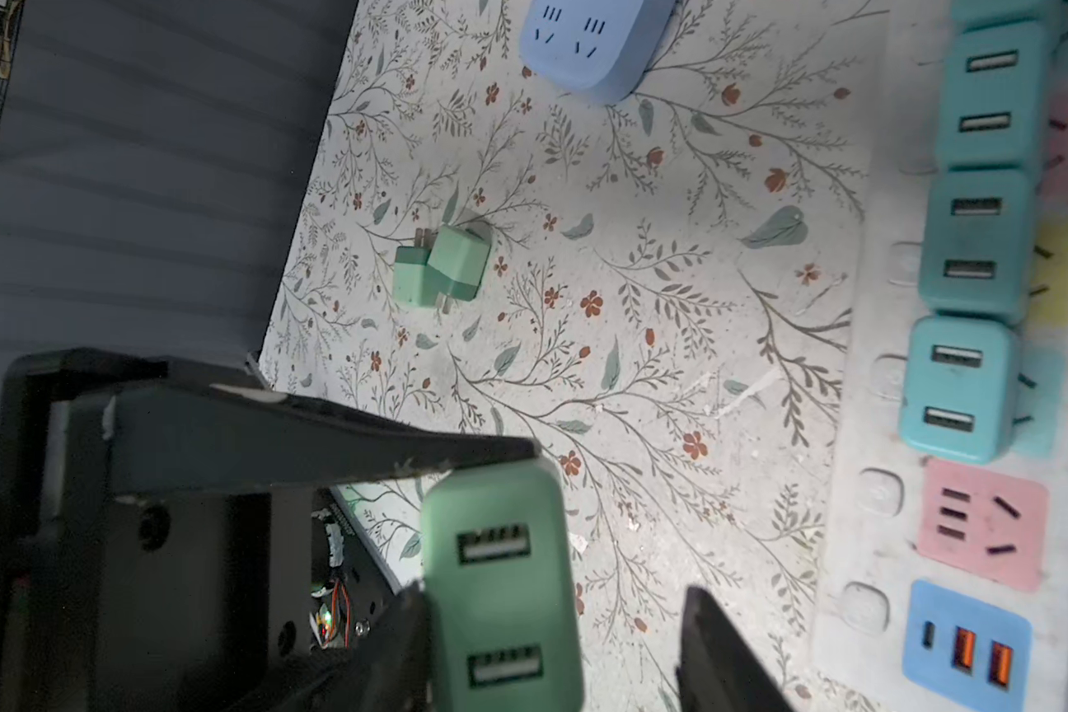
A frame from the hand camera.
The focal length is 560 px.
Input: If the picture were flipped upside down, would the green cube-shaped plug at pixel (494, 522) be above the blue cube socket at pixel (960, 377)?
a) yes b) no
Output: a)
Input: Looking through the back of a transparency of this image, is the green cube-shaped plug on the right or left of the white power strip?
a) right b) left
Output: a)
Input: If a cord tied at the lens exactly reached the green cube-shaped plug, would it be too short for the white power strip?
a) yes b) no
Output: a)
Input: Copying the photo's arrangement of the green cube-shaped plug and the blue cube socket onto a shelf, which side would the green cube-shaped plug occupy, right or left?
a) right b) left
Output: b)
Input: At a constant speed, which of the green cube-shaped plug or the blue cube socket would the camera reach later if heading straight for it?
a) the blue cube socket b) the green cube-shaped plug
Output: a)
